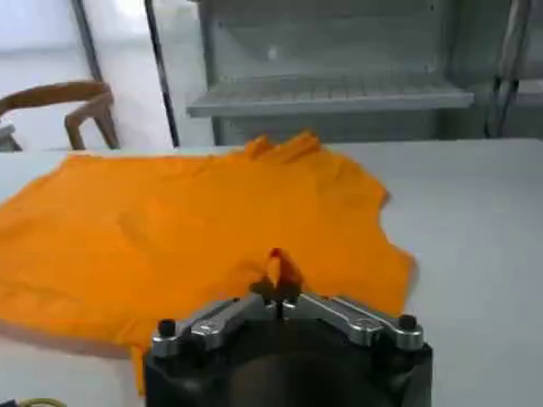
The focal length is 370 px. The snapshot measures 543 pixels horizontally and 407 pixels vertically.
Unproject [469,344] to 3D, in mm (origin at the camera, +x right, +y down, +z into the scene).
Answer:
(144, 103, 265)

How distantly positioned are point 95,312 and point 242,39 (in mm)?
1362

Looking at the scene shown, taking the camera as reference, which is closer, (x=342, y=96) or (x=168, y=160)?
(x=168, y=160)

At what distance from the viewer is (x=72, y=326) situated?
0.997 feet

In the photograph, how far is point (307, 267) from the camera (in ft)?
1.159

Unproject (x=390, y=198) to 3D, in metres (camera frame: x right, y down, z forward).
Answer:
(0.150, -0.006, 0.464)

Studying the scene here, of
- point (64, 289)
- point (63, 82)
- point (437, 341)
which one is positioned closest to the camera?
point (437, 341)

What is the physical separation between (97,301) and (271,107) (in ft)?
3.179

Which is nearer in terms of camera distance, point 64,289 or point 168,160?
point 64,289

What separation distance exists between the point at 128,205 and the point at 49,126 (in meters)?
1.928

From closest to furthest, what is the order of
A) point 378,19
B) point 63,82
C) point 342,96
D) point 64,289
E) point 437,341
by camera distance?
point 437,341 < point 64,289 < point 342,96 < point 378,19 < point 63,82

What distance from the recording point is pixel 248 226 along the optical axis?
0.426m

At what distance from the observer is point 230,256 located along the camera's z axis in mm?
377

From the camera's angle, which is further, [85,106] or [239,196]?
[85,106]

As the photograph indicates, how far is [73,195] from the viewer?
54.0 cm

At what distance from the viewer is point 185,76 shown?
4.112ft

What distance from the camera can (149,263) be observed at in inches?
14.78

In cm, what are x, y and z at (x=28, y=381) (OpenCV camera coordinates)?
(-18.2, 13.2, 26.6)

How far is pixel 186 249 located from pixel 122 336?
0.125 meters

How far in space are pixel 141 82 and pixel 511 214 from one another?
1832 millimetres

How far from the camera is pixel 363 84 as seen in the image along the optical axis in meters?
1.301

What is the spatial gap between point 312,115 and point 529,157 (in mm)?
1043

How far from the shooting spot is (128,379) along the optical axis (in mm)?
260
